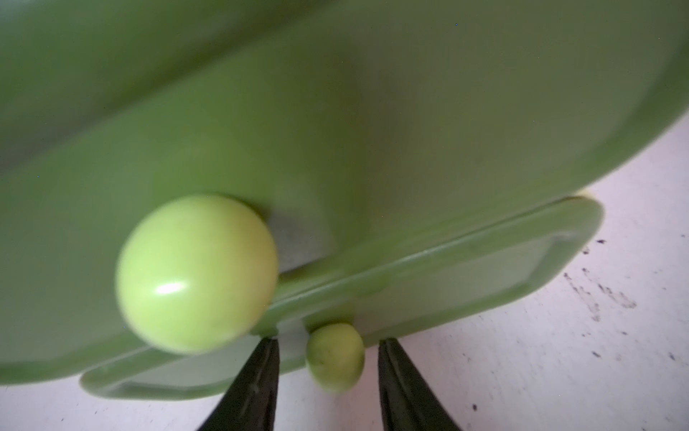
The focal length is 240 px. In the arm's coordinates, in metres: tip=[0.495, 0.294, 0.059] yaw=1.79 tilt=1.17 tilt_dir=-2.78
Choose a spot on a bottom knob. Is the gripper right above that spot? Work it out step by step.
Bottom knob: pixel (335, 359)
Going straight down, the gripper lands at: (334, 352)
Error right in the image ≈ 0.002 m
Error up in the image ≈ -0.004 m
Image right, in the arm's axes = (cos(yaw), sin(yaw)) = (cos(1.79), sin(1.79)) = (-0.217, 0.976)
Image up, in the arm's axes = (-sin(yaw), cos(yaw)) = (-0.976, -0.217)
Move = error right × image right + error up × image up = 0.002 × (-0.217, 0.976) + (-0.004) × (-0.976, -0.217) = (0.003, 0.003) m
Goal = tip + move = (0.495, 0.294) + (0.003, 0.003) = (0.498, 0.297) m
Distance to move = √(0.003² + 0.003²) = 0.004 m
Lined up (within 0.02 m)? 0.004 < 0.02, so yes
